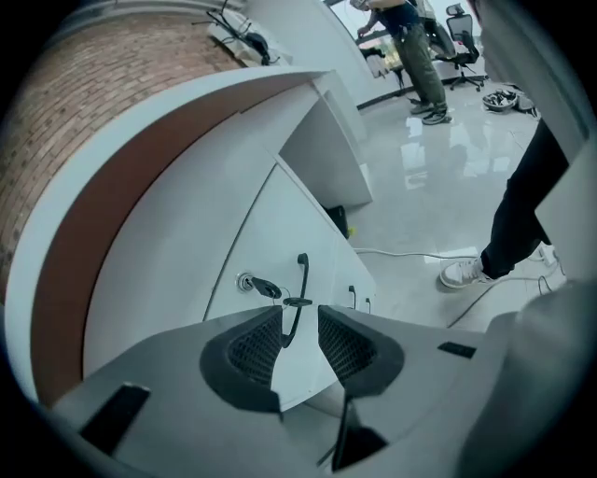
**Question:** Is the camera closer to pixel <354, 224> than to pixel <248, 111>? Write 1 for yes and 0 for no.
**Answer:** 0

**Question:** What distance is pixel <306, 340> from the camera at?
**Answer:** 16.0 cm.

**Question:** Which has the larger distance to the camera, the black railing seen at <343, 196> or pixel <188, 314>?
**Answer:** The camera can't see the black railing from here.

